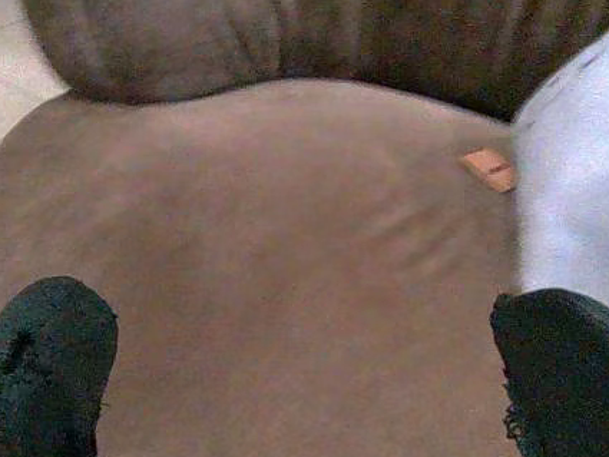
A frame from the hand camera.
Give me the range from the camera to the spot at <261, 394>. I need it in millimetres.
approximately 316 mm
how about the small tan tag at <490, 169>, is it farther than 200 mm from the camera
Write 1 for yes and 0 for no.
1
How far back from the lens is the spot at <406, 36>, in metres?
approximately 0.587 m
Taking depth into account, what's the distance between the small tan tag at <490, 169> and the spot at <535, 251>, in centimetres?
approximately 14.6 cm
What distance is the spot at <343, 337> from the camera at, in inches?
approximately 13.5 in
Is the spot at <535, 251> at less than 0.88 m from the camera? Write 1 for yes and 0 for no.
1
